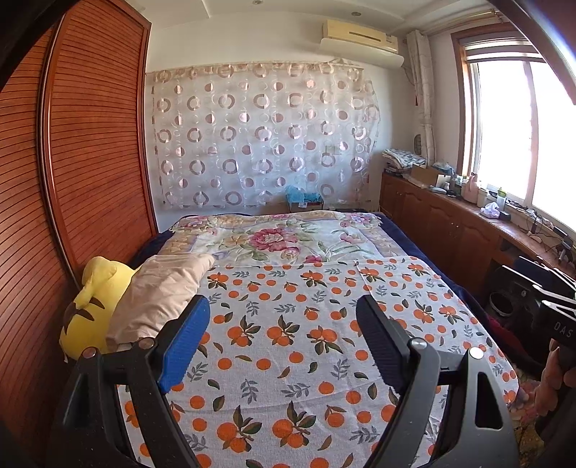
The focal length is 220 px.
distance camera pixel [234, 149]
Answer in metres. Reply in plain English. Approximately 1.92 m.
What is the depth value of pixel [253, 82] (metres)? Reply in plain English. It's about 1.63 m away.
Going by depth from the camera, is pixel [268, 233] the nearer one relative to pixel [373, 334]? No
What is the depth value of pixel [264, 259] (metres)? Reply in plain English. I'd say 1.04 m.
